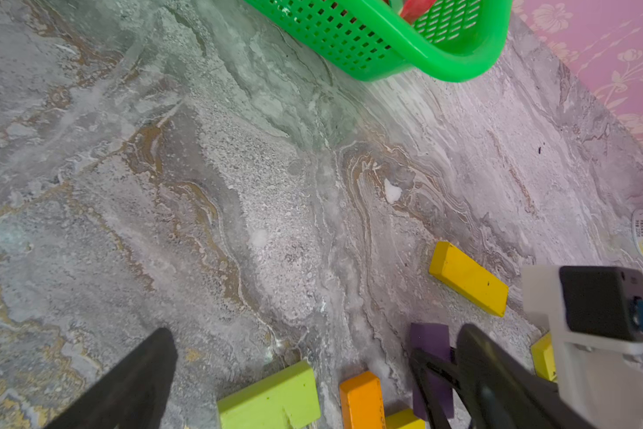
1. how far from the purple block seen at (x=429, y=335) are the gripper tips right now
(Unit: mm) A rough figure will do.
189
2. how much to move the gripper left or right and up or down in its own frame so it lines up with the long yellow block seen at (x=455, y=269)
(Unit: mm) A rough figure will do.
126 to the right; 104 down
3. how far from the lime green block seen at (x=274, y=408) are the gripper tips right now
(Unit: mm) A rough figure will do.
121
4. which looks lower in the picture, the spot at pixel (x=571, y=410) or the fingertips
the spot at pixel (x=571, y=410)
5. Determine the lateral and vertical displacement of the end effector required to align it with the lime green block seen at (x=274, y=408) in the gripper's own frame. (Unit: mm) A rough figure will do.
25 to the left; 112 down
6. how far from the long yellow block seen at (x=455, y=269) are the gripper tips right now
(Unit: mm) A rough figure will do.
213
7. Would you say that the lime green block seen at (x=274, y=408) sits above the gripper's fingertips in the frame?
no
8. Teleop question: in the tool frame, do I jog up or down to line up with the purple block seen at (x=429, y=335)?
down
